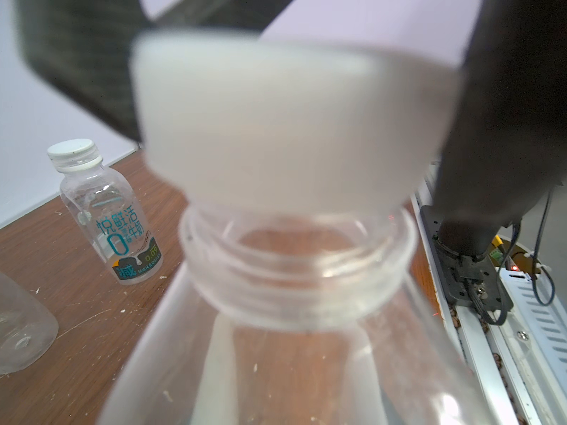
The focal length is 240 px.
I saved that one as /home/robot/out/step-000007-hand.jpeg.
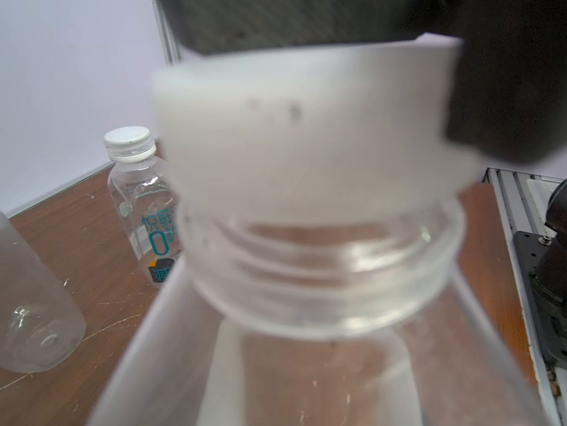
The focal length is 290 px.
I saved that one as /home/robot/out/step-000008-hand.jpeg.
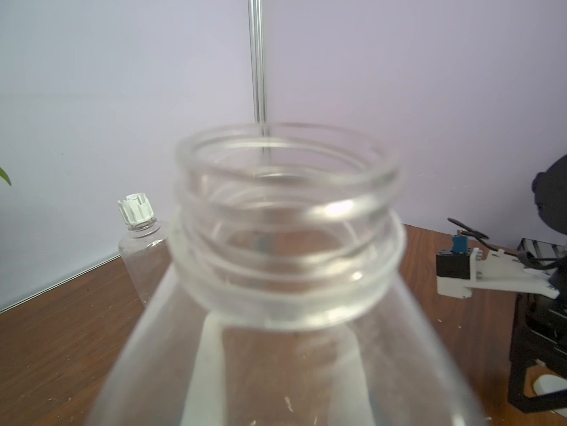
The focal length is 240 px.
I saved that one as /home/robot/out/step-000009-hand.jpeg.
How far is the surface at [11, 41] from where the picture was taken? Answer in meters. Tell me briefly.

It's 0.35 meters away.

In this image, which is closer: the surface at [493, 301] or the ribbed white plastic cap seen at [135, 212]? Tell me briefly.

The ribbed white plastic cap seen at [135, 212] is in front.

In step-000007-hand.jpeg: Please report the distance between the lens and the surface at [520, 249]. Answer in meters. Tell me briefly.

0.33 meters.

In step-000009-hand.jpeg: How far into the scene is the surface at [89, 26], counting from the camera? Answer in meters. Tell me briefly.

The camera is 0.41 meters from the surface at [89, 26].

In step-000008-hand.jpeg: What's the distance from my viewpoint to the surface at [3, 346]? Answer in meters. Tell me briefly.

It's 0.27 meters away.

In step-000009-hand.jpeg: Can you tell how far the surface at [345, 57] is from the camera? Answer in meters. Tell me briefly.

The camera is 0.57 meters from the surface at [345, 57].

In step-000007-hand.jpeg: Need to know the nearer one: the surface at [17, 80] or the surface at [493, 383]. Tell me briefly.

It's the surface at [493, 383].

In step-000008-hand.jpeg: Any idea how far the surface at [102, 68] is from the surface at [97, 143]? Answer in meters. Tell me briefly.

Approximately 0.12 meters.

